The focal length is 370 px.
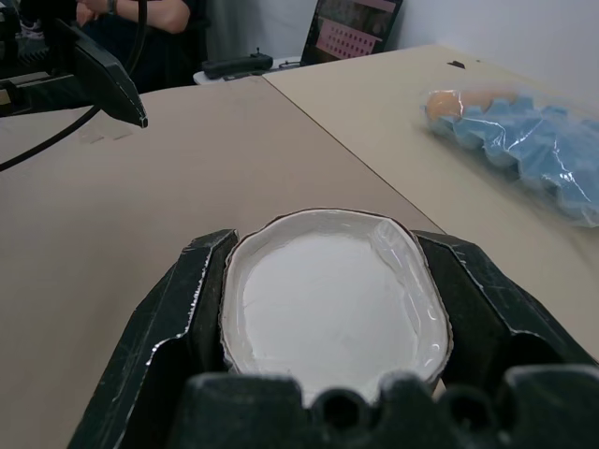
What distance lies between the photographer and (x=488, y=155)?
39.7cm

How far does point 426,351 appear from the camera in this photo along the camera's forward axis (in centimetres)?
6.8

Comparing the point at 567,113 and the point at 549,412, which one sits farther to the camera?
the point at 567,113

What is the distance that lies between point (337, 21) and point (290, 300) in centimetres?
98.5

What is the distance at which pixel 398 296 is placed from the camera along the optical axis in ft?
0.26

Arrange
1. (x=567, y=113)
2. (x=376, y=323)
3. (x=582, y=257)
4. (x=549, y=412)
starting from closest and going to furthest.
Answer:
(x=549, y=412), (x=376, y=323), (x=582, y=257), (x=567, y=113)

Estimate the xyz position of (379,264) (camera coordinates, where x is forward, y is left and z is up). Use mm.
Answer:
(86, -20, -10)

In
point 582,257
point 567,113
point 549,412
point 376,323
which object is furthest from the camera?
point 567,113

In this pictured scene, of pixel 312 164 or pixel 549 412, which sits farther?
pixel 312 164

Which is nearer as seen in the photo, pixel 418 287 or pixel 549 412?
pixel 549 412

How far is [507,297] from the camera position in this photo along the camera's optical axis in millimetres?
63

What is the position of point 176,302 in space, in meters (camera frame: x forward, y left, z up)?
(0.063, 0.020, -0.014)

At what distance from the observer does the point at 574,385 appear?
55 millimetres

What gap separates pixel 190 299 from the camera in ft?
0.21

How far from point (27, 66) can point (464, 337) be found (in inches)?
9.04

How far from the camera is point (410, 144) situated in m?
0.45

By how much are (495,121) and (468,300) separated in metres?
0.41

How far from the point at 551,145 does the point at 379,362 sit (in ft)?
1.25

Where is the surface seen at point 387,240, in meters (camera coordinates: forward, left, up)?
(0.089, -0.022, -0.004)

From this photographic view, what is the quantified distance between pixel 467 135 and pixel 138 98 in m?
0.35

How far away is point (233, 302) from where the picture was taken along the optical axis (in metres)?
0.08

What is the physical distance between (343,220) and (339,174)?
316 mm

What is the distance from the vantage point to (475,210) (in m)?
0.35
